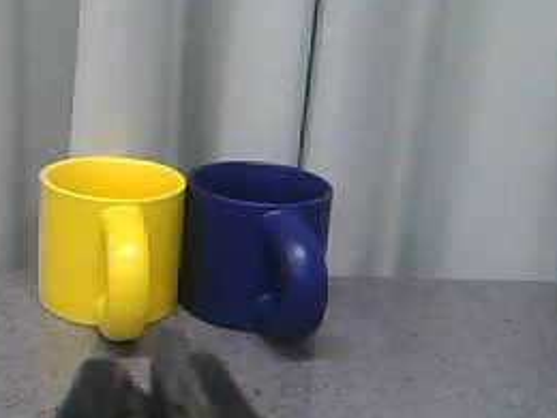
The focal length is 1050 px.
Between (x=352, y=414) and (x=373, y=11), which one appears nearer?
(x=352, y=414)

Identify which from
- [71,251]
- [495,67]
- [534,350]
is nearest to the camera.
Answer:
[71,251]

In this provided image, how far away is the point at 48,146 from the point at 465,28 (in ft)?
0.933

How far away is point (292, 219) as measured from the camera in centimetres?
60.0

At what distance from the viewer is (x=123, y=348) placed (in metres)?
0.594

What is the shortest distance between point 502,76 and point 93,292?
303 mm

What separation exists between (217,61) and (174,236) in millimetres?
128

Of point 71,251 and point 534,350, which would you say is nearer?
point 71,251

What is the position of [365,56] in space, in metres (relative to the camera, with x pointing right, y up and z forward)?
(0.055, 0.097, 0.681)

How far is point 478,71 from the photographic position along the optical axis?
27.87 inches

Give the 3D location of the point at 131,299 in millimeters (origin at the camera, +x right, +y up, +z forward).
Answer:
(-80, -50, 572)

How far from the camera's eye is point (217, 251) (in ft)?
2.041

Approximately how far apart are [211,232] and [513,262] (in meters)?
0.238

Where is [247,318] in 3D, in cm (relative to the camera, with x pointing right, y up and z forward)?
(-1.9, -6.5, 62.8)

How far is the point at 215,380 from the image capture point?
111mm

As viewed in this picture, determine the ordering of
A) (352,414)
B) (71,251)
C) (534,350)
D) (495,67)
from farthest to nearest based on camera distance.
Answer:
(495,67) > (534,350) > (71,251) > (352,414)

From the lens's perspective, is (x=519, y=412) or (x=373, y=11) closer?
(x=519, y=412)

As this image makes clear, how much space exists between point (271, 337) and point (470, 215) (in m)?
0.188

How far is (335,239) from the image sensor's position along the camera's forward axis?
2.364 ft

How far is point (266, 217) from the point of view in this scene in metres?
0.602

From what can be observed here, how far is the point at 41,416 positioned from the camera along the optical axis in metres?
0.515

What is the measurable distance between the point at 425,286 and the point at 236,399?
633 mm

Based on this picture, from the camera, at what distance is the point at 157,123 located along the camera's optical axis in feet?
2.233
